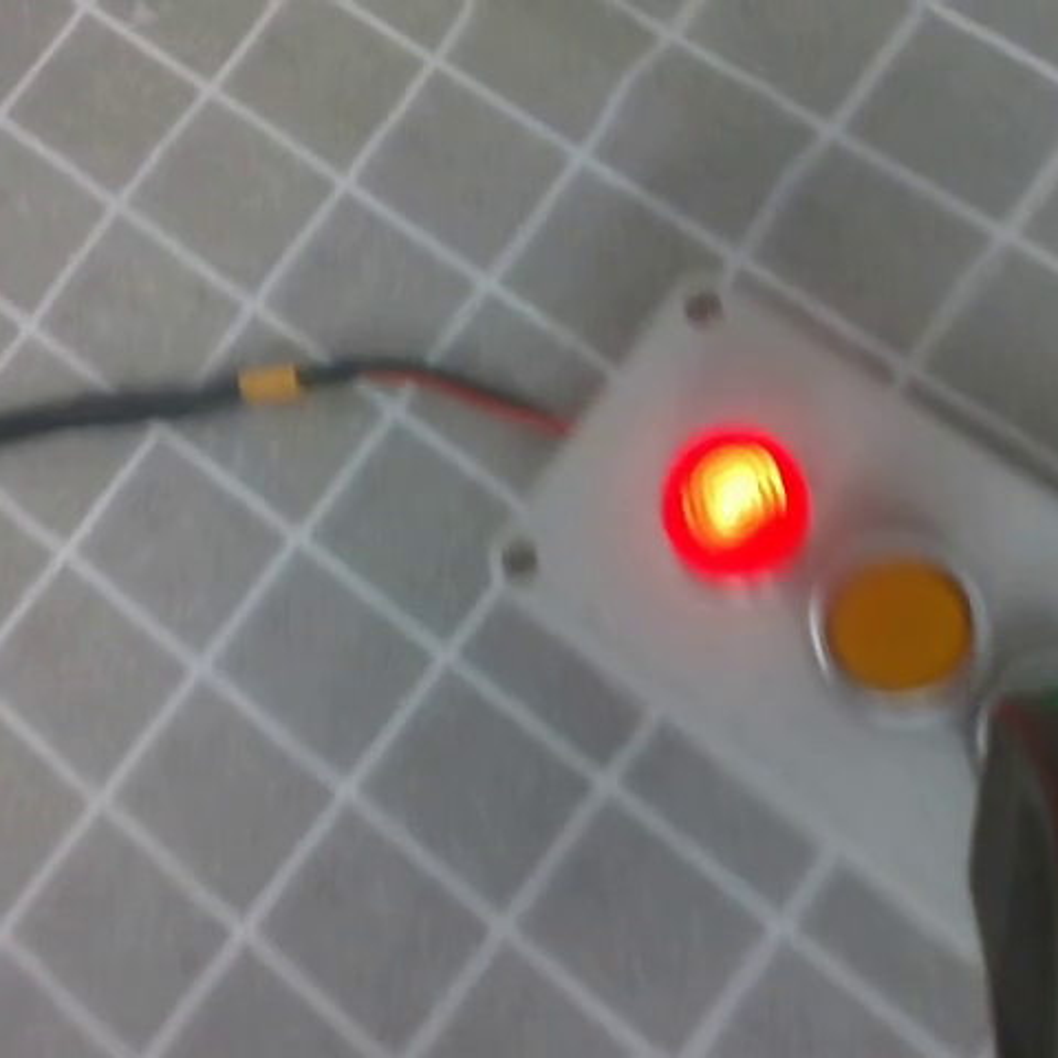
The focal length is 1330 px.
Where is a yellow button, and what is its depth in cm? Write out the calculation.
Position in the image: (898, 622)
Edges: (825, 628), (973, 628)
Apparent span = 973 − 825 = 148 px
Actual span ≈ 2.4 cm
Distance from the camera = focal length × actual span / apparent span = 1330 × 2.4 / 148 = 21.6 cm
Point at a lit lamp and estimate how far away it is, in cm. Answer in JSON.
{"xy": [735, 501], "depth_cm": 23.3}
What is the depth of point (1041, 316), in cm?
30.9
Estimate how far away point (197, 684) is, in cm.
33.1
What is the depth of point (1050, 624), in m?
0.228
